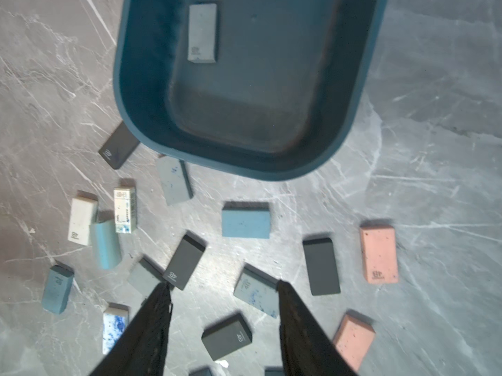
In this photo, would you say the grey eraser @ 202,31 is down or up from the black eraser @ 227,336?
up

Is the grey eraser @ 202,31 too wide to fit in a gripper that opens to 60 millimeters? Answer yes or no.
No

